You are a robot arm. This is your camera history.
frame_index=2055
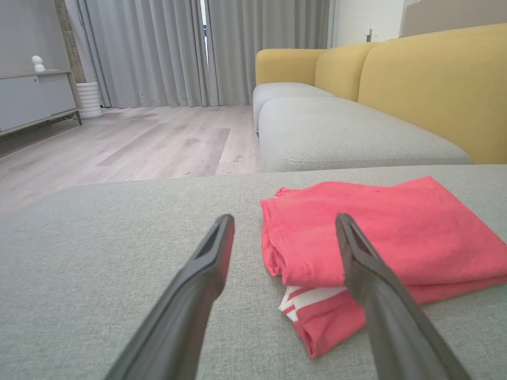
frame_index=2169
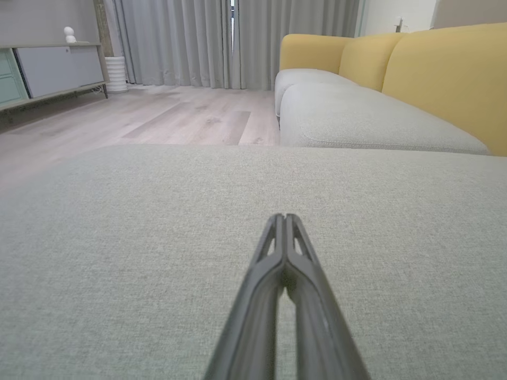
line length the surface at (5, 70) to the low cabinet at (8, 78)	0.05 m
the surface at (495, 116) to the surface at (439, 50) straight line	0.47 m
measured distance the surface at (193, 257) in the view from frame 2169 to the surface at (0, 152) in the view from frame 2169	1.78 m
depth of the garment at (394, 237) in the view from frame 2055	0.20 m
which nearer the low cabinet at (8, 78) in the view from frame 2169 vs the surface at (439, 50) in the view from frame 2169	The surface at (439, 50) in the view from frame 2169
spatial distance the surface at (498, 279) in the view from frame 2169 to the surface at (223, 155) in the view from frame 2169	0.37 m
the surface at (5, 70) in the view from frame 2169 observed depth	1.68 m
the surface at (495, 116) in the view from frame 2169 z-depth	0.67 m
